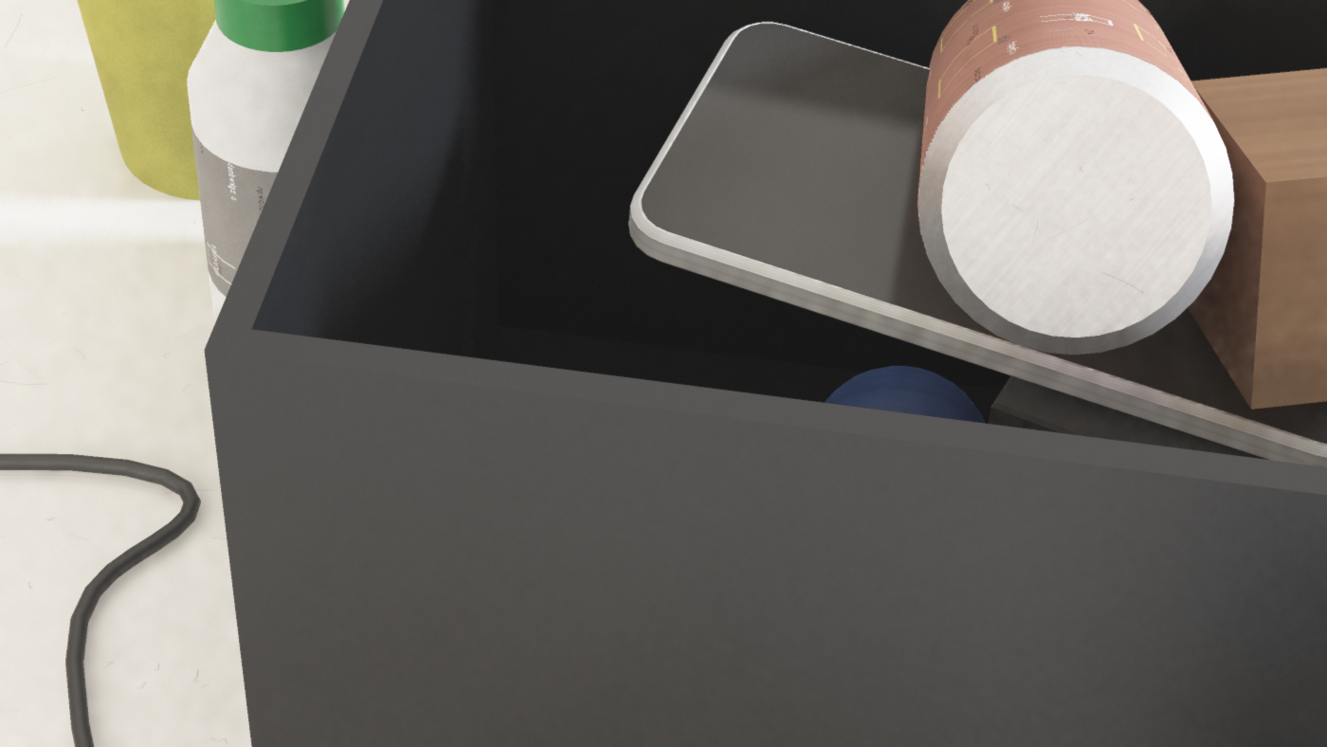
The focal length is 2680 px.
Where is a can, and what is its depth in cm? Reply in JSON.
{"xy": [1069, 173], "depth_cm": 44.9}
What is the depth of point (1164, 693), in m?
0.443
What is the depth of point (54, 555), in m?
0.620
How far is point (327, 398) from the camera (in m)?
0.426
